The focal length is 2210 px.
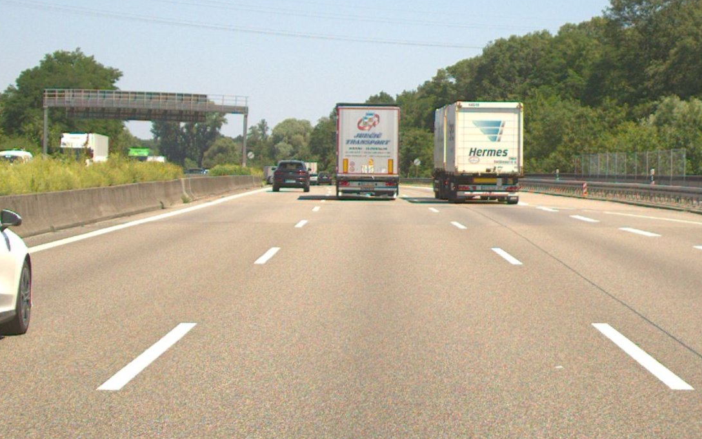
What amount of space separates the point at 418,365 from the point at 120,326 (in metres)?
4.50

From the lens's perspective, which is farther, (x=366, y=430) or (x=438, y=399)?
(x=438, y=399)

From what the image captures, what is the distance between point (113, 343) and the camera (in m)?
18.4

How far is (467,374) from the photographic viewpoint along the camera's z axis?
15.9m

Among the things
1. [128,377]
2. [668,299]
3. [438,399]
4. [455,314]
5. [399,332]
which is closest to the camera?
[438,399]

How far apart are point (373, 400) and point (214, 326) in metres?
6.25

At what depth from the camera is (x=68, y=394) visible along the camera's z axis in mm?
14468

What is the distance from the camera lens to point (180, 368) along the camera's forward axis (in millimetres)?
16344

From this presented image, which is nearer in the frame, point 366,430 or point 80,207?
point 366,430

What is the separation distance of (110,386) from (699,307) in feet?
32.1

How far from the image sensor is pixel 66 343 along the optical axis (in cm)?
1816

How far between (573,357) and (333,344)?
217 centimetres

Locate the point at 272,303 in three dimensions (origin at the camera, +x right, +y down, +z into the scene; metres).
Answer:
(-0.83, 0.88, 23.38)

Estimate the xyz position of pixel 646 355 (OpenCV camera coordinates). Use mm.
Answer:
(2344, 1068, 17461)

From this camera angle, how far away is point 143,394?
14.4 metres

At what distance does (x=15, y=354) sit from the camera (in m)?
17.4

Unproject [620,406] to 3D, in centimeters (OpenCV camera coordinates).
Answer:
(170, 117, 1388)

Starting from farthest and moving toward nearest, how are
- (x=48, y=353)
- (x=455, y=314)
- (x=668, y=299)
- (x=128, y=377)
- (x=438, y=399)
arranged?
1. (x=668, y=299)
2. (x=455, y=314)
3. (x=48, y=353)
4. (x=128, y=377)
5. (x=438, y=399)

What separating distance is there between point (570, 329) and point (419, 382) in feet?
16.5

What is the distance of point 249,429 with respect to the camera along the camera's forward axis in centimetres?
1249

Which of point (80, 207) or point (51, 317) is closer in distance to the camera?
point (51, 317)

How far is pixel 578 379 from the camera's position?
1559cm

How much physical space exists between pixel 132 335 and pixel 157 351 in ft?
5.36
